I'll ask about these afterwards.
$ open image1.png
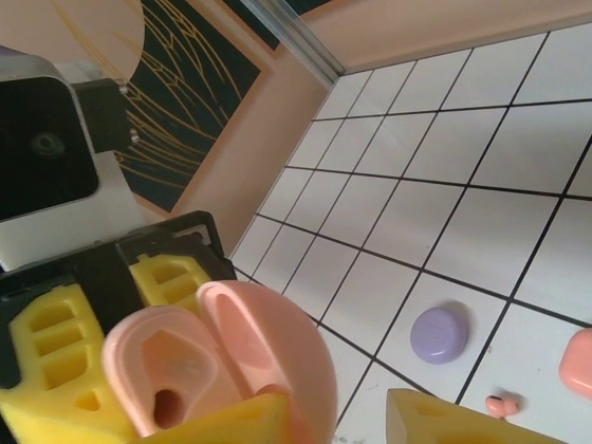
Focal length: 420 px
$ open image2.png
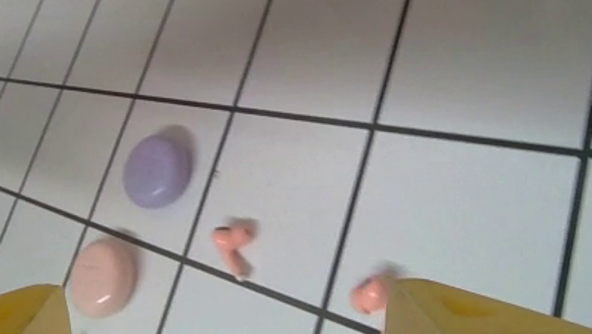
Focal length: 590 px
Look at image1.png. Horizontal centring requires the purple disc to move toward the left.
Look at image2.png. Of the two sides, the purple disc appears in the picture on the left.
